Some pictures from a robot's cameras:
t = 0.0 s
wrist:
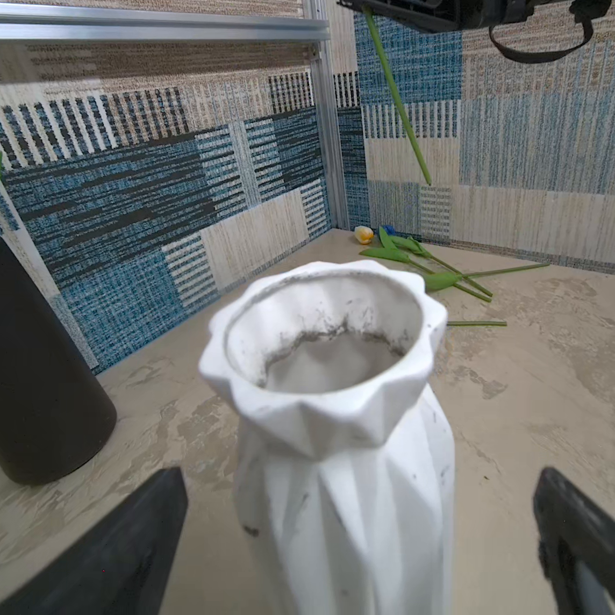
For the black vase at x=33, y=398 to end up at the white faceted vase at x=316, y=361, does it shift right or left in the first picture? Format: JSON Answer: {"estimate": "right"}
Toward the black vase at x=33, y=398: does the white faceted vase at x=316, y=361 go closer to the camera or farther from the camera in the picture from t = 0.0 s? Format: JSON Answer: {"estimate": "farther"}
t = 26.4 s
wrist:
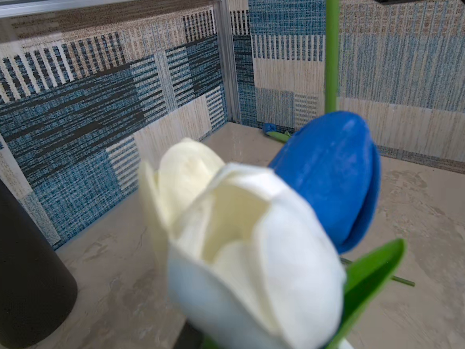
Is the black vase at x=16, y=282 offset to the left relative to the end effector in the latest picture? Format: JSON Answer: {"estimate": true}
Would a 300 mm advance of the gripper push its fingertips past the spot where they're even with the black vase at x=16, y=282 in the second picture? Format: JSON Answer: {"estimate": true}
